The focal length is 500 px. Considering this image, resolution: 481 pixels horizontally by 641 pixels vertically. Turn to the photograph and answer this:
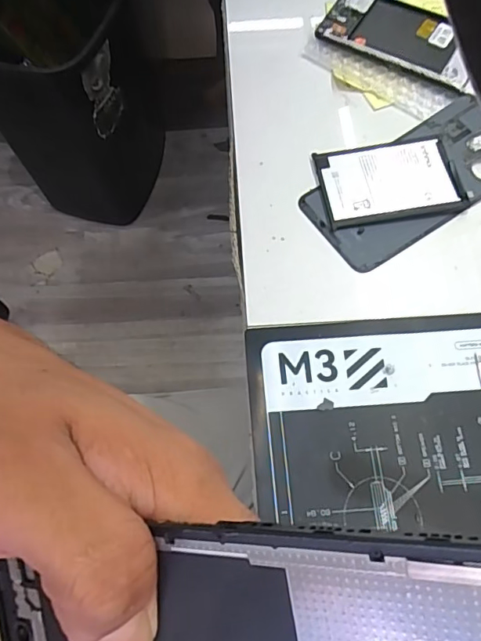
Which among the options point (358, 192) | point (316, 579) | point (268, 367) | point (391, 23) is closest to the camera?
point (316, 579)

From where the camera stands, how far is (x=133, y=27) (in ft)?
4.132

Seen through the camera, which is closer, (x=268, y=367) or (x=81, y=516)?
(x=81, y=516)

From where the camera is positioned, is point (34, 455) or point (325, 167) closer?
point (34, 455)

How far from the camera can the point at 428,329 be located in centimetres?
31.1

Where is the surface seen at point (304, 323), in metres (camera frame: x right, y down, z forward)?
(0.040, 0.002, 0.314)

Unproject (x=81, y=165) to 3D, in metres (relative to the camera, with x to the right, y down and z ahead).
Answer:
(-0.338, -0.330, 1.057)

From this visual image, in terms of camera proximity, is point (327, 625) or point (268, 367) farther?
point (268, 367)

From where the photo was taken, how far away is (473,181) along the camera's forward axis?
0.349 metres

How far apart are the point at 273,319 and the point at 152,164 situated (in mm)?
1161

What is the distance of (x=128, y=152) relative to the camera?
3.568ft

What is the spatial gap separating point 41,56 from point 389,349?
96.6 centimetres

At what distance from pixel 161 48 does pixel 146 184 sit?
0.390 meters

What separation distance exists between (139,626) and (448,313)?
263mm

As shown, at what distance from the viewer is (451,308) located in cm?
31.5

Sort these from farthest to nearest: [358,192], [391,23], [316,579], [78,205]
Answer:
[78,205], [391,23], [358,192], [316,579]

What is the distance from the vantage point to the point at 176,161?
136.6 cm

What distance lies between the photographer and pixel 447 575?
3.66 inches

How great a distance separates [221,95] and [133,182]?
303mm

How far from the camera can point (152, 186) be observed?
1384 millimetres

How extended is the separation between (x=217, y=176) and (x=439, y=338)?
3.724ft

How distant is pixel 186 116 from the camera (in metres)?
1.326

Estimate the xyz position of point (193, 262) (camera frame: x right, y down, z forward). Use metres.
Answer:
(-0.116, -0.145, 1.236)
